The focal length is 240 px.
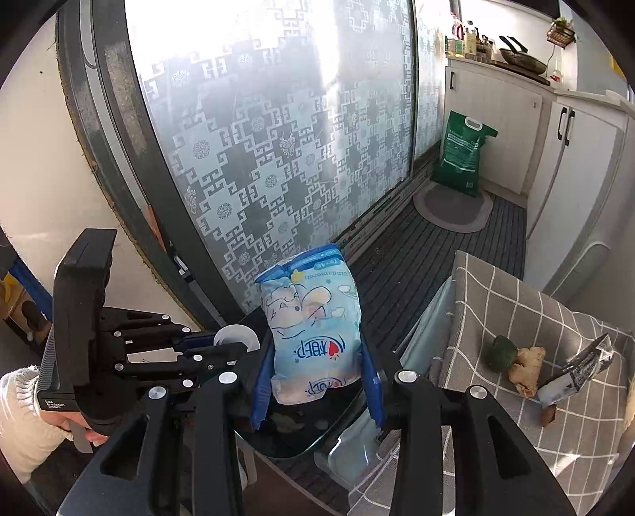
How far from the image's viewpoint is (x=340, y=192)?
637 millimetres

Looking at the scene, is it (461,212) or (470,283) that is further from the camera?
(461,212)

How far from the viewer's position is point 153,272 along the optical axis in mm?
296

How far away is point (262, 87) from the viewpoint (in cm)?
31.5

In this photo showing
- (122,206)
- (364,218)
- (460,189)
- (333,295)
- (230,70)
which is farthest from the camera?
(460,189)

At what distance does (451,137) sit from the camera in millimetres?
992

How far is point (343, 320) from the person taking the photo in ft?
0.345

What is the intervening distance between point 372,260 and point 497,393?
724 millimetres

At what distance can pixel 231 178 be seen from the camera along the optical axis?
0.370 metres

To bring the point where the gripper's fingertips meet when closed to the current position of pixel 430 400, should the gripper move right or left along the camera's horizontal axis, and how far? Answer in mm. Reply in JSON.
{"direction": "right", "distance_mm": 35}

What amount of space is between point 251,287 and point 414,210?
2.685ft

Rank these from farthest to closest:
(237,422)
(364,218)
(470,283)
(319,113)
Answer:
(364,218) → (319,113) → (470,283) → (237,422)

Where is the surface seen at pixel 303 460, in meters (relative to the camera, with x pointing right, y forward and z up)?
(-0.032, 0.436, -0.450)

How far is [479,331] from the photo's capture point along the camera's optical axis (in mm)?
157

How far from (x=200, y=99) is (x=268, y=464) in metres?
0.730

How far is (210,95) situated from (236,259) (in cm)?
30.6

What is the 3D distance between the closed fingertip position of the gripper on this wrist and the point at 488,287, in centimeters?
16.8

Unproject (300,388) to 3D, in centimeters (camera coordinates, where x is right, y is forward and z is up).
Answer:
(-0.8, 9.9, -5.4)

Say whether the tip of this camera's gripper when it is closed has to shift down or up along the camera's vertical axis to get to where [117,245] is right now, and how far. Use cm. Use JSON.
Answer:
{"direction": "up", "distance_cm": 6.4}

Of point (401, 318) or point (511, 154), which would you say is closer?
point (401, 318)

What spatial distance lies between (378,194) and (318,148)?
393 mm

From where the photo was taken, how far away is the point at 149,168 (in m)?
0.247

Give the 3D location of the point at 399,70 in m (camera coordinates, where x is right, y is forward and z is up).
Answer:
(0.266, 0.566, 0.641)

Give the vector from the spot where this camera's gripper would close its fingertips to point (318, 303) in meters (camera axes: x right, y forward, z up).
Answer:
(-0.001, -0.020, 0.020)

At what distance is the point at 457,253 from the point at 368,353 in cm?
17.1

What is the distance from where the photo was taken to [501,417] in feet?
0.162

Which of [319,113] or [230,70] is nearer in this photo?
[230,70]
